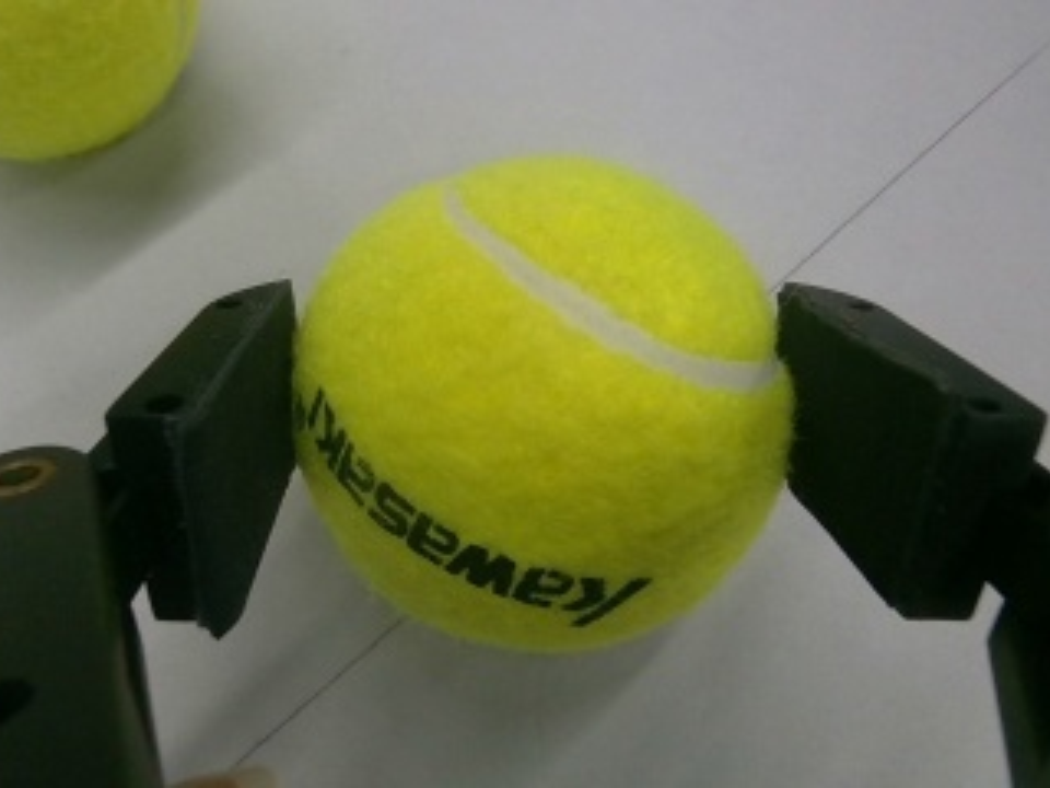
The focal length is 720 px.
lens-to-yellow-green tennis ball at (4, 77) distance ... 10 centimetres
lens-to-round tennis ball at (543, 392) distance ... 8 centimetres
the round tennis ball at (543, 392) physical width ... 7 centimetres
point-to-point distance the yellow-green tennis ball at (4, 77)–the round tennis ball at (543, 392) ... 9 centimetres
